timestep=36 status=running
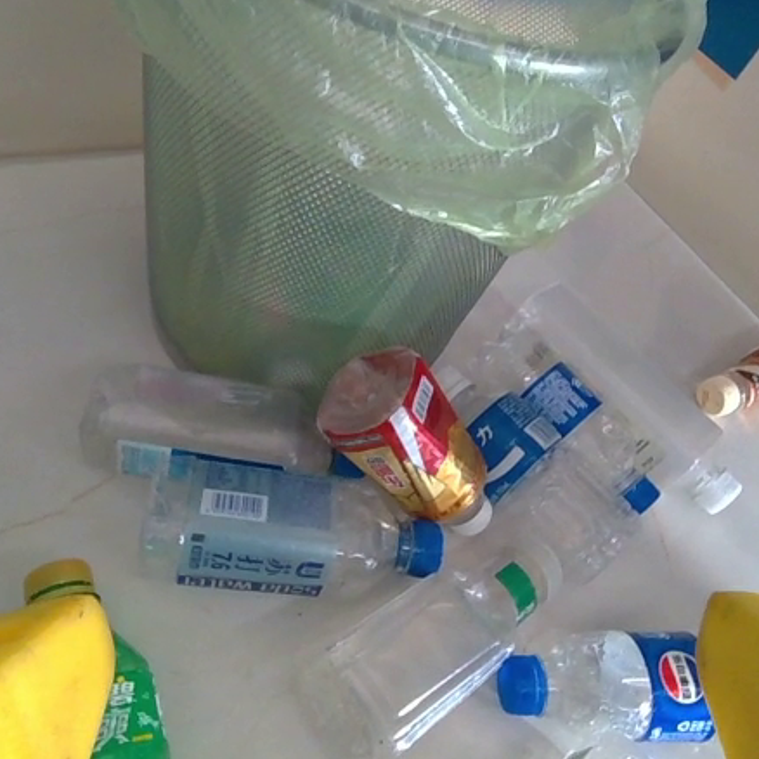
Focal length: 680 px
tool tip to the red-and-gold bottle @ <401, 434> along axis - 229 mm
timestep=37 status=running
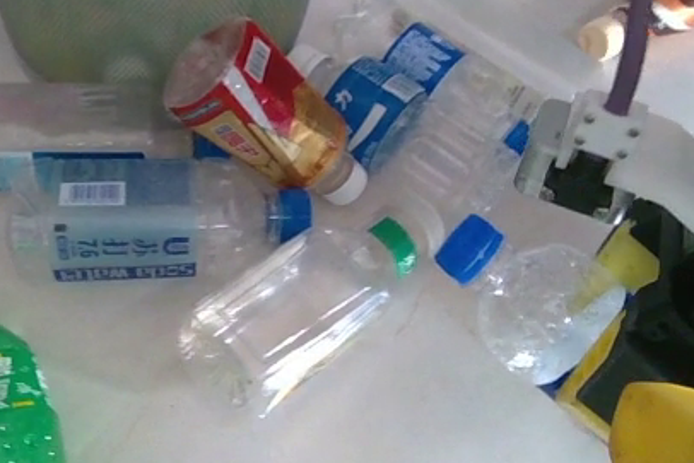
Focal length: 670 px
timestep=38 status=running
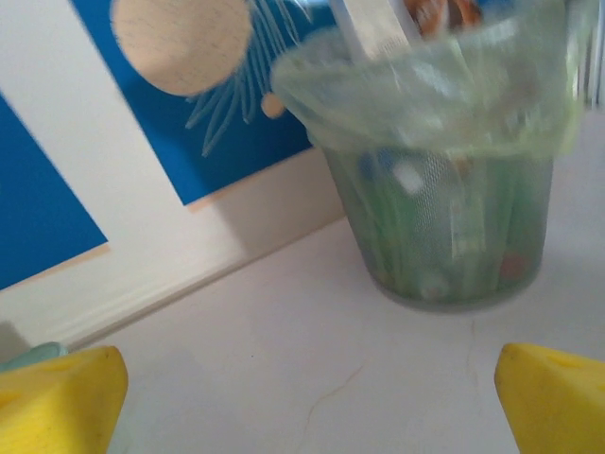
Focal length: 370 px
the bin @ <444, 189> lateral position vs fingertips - Right 117 mm
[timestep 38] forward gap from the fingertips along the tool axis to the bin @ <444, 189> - 228 mm
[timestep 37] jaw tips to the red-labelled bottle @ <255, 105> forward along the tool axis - 256 mm
